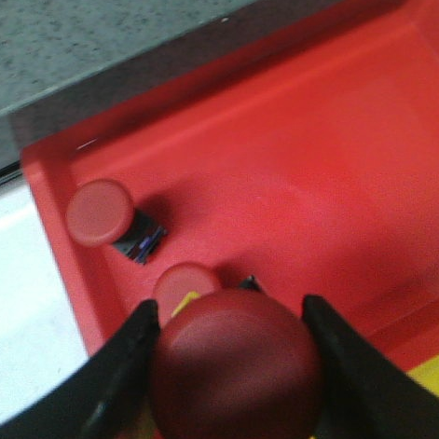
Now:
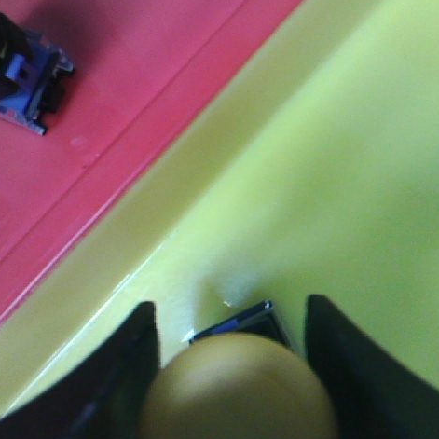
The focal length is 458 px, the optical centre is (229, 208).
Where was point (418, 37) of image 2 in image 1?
out of view
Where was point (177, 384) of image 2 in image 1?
moved
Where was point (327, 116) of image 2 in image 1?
out of view
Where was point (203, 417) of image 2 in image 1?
moved
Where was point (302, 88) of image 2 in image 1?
out of view
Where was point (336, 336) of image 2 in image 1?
on the gripper
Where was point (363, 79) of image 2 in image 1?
out of view
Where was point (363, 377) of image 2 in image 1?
on the gripper
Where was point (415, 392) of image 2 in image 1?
on the gripper
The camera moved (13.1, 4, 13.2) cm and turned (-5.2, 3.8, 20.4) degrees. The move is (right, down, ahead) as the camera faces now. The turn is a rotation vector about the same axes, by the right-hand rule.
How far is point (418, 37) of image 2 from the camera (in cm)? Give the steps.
Same point in image 1: out of view, so can't triangulate
Depth by eye ~ 17.2 cm
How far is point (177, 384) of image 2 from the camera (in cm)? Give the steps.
Same point in image 1: it moved, so can't triangulate
Depth by eye ~ 8.6 cm
